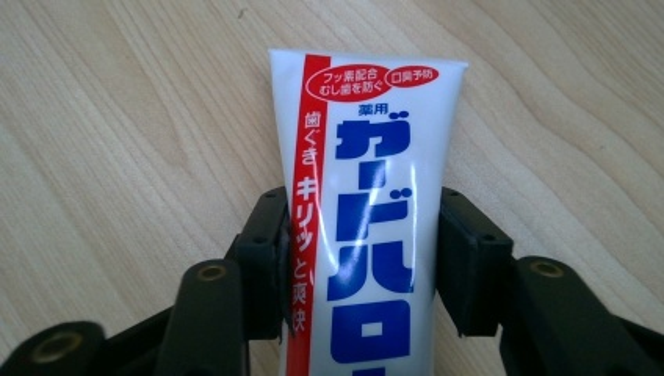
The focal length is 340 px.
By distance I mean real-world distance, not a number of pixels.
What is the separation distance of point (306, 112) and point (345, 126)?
0.034 ft

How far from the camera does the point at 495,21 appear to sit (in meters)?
0.12

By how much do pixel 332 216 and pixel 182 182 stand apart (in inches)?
2.41

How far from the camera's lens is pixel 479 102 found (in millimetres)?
119

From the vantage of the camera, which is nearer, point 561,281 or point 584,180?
point 561,281

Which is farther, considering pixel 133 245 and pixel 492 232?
pixel 133 245

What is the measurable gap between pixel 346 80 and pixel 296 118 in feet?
0.05

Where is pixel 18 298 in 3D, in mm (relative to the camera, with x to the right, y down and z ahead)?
(-98, 35, 106)

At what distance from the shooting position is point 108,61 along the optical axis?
11.7 centimetres

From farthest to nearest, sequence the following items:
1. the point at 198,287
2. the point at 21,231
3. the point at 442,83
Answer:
the point at 21,231 → the point at 442,83 → the point at 198,287

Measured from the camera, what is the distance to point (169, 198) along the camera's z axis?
111mm

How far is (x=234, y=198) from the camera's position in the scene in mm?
112

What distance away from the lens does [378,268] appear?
0.07 metres

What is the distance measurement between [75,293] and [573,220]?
0.540ft

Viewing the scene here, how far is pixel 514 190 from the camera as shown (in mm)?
115

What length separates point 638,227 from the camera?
0.12 m

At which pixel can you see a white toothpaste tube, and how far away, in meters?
[368,204], 0.077 meters

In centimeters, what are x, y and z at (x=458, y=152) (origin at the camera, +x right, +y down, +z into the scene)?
(4.3, -1.2, 11.6)
